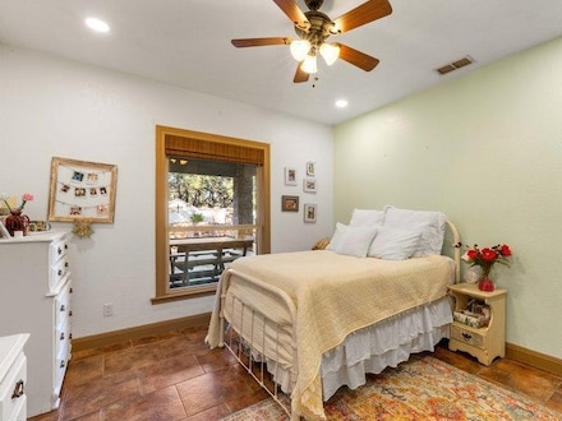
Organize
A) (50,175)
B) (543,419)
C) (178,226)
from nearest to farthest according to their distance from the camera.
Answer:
(543,419), (50,175), (178,226)

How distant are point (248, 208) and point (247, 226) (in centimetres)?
24

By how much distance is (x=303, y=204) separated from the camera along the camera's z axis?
13.9 feet

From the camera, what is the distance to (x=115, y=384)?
235cm

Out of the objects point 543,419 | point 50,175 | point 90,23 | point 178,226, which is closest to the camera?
point 543,419

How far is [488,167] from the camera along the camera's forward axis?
257 centimetres

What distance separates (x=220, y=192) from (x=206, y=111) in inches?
36.7

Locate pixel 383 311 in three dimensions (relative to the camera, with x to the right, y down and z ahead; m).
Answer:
(0.76, 0.74, 2.12)

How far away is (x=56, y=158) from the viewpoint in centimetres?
288

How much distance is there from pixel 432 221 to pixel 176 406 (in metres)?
2.57

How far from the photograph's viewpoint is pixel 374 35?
2.25 metres

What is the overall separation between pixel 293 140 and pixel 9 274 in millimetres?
3082

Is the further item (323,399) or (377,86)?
(377,86)

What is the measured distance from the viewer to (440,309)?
2553 millimetres

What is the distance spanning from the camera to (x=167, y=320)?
10.9ft

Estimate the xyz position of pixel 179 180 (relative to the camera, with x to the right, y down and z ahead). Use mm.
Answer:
(-1101, -340, 3556)

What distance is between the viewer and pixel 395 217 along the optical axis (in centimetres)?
309

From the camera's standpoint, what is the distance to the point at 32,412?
203cm

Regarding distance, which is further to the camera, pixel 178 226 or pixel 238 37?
pixel 178 226

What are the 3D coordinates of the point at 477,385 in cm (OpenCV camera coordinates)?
(142, 126, 201)

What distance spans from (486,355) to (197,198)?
3.23 metres

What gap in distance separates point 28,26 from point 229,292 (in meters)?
2.50

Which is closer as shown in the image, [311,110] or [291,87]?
[291,87]
